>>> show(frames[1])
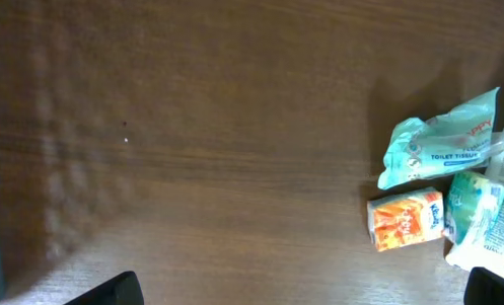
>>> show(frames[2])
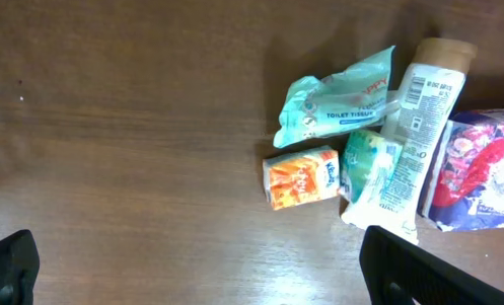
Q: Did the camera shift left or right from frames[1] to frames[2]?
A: right
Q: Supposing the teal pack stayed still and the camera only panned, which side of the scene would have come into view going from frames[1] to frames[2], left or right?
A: right
